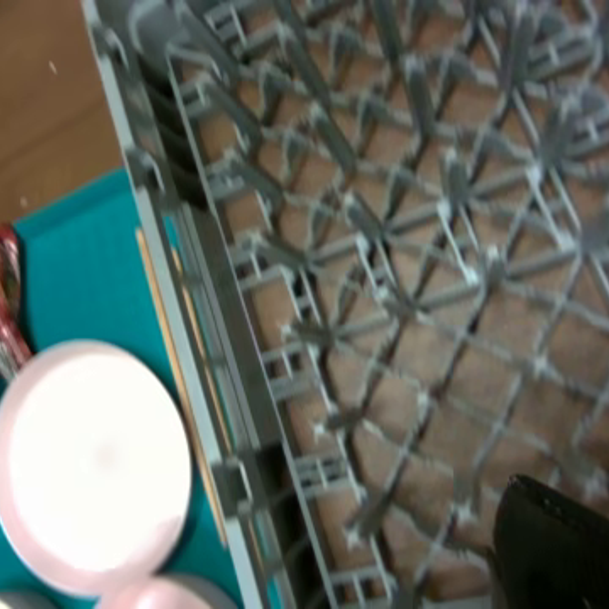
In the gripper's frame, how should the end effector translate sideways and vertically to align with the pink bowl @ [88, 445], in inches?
Shift 4.5 inches left and 8.3 inches down.
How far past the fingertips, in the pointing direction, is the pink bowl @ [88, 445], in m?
That'd be 0.273 metres.
